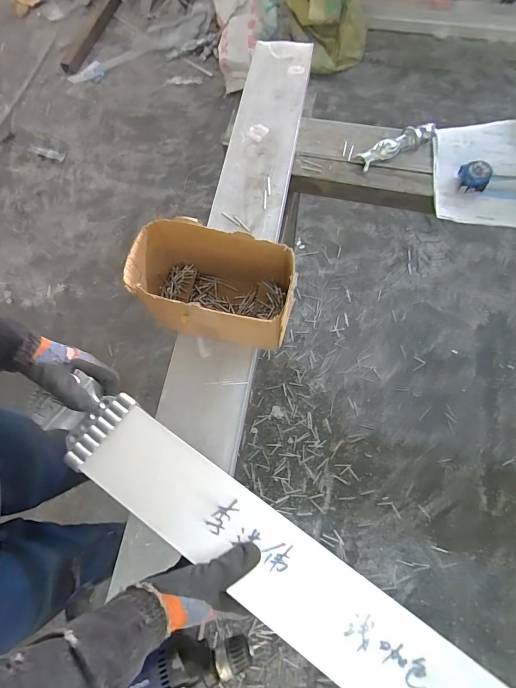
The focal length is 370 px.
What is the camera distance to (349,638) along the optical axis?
402 mm

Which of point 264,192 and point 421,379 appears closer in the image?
point 264,192

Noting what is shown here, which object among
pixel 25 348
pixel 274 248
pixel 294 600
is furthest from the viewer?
pixel 274 248

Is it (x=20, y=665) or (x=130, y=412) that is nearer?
(x=20, y=665)

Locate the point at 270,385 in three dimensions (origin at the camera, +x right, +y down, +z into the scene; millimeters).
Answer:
(42, 146, 1290)

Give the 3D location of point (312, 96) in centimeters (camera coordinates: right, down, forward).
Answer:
(14.6, -66.9, 98.7)

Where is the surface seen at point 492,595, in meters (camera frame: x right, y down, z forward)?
(0.668, 0.716, 1.064)

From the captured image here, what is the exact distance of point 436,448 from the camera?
1201mm

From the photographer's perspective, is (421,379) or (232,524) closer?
(232,524)

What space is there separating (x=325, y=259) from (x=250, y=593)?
1.232m

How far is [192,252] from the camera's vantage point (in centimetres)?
64.4

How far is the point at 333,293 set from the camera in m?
1.388

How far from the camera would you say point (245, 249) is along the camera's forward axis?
1.917 feet

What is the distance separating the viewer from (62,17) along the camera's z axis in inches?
77.78

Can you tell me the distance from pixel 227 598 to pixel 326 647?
11.7 centimetres

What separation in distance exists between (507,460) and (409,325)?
524 mm

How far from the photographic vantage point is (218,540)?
0.428 m

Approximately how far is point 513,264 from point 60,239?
5.905 ft

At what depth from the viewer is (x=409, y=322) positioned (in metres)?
1.351

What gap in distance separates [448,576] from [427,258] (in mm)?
1070

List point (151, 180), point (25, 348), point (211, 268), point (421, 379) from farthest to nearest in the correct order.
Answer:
point (151, 180) → point (421, 379) → point (211, 268) → point (25, 348)

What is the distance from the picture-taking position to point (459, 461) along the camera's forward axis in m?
1.186

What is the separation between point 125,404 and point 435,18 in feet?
7.828
